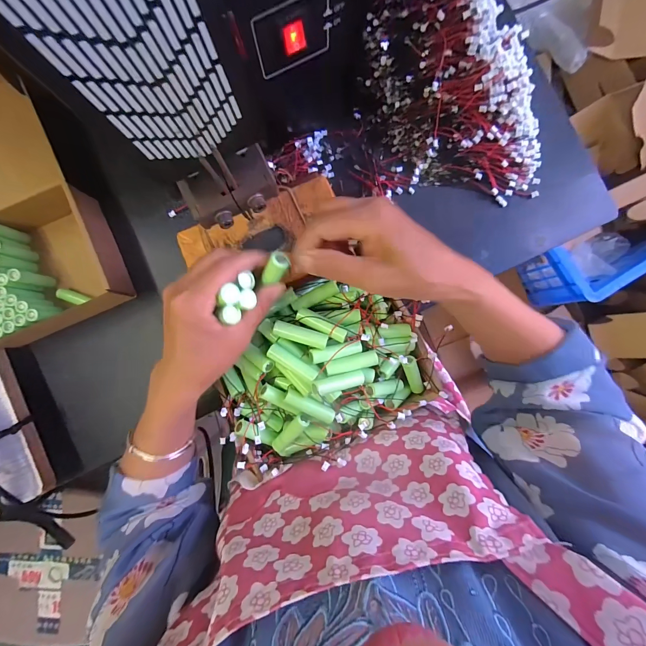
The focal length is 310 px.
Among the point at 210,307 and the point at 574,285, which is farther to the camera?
the point at 574,285

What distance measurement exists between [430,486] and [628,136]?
3.015ft

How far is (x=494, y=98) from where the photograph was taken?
1.074 ft

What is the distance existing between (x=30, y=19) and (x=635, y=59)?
105.6cm

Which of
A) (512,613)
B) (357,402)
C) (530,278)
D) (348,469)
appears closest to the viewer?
(512,613)

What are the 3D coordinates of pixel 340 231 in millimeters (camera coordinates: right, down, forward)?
(12, -61, 209)

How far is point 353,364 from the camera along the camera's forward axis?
281 millimetres

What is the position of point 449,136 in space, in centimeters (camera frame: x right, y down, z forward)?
(14.6, -21.6, 36.3)

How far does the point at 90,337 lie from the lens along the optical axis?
1.278 ft

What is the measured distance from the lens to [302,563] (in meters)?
0.191

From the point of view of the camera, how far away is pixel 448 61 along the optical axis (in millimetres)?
338

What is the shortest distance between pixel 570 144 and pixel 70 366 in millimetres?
660

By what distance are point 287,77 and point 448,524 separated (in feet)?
1.479

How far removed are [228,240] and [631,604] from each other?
1.112ft

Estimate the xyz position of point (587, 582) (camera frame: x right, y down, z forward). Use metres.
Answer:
(0.128, 0.125, 0.150)

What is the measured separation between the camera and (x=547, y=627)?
148 mm

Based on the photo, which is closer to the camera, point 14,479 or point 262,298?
point 262,298

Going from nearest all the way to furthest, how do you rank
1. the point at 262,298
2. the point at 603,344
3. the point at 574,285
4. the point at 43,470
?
1. the point at 262,298
2. the point at 43,470
3. the point at 574,285
4. the point at 603,344

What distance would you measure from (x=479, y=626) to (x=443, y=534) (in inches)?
1.67

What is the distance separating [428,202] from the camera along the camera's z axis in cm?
39.6

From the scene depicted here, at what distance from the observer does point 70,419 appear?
1.242ft

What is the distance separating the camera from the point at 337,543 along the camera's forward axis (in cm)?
19.4

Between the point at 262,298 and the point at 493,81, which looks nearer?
the point at 262,298
